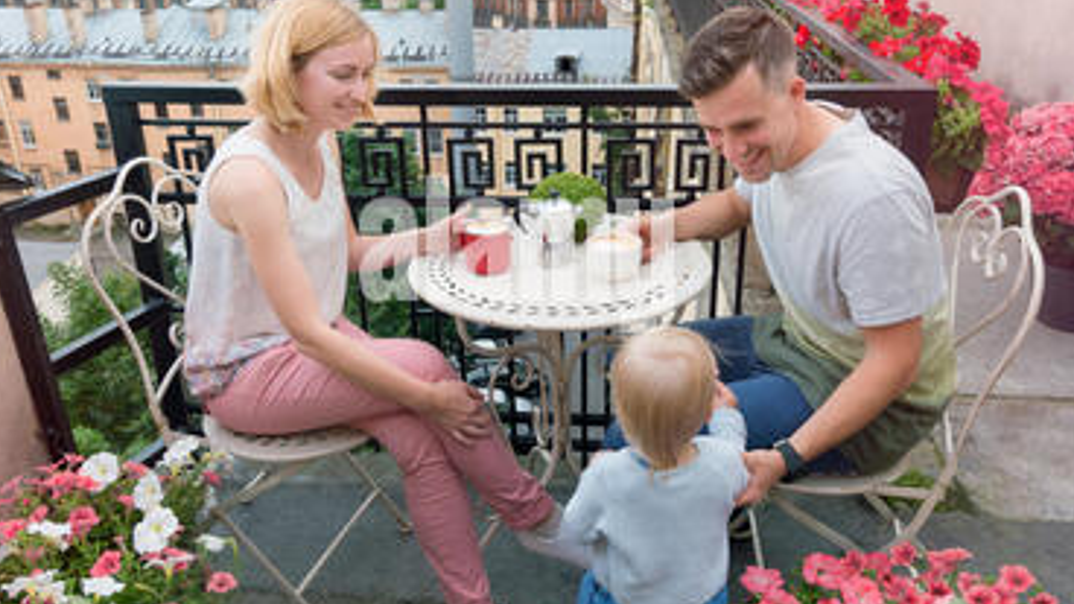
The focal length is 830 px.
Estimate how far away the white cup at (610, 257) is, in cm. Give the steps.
Endpoints: (585, 257), (641, 257)
True span ≈ 14.5 cm
Span in the image = 641 - 585 = 56 px
Depth = focal length * true span / span in the image = 830 * 14.5 / 56 = 214.9 cm
